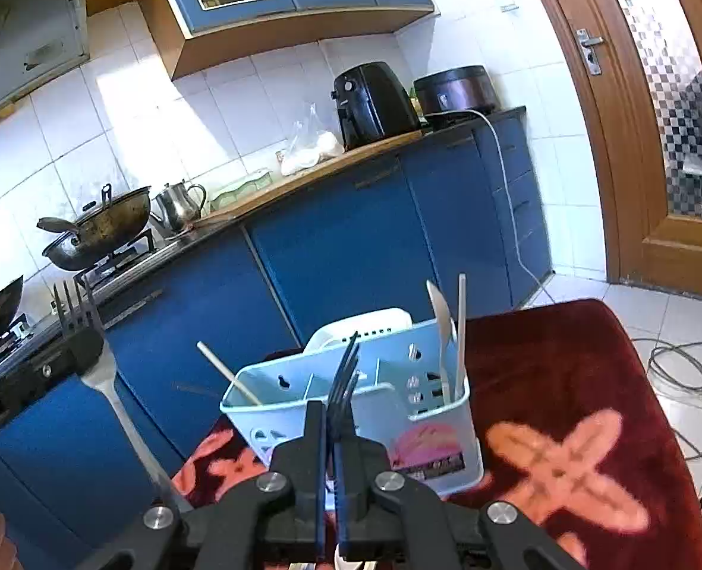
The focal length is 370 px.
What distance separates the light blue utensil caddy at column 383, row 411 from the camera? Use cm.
23.7 centimeters
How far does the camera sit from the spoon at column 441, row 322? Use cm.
25.6 centimeters
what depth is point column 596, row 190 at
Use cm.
120.2 centimeters
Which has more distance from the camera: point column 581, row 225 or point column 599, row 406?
Point column 581, row 225
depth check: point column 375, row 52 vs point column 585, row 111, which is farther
Point column 375, row 52
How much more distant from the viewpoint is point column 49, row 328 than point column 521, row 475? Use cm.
27.8 centimeters
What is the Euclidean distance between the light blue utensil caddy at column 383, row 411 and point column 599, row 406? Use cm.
23.1 centimeters
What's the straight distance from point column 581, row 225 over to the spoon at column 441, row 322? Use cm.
145.2 centimeters
